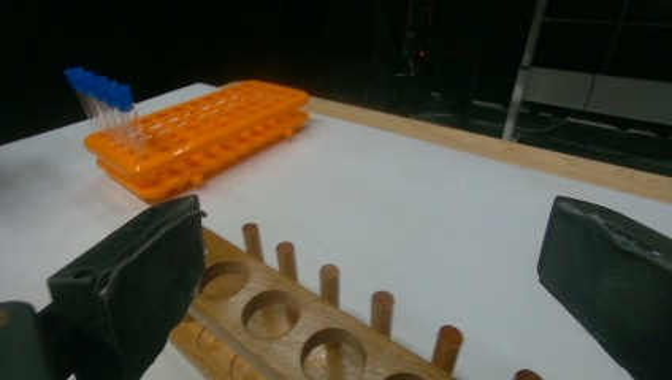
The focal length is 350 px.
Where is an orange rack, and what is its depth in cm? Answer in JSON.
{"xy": [206, 132], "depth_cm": 37.5}
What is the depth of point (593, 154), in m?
1.60
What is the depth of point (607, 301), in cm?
6.7
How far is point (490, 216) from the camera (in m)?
0.31
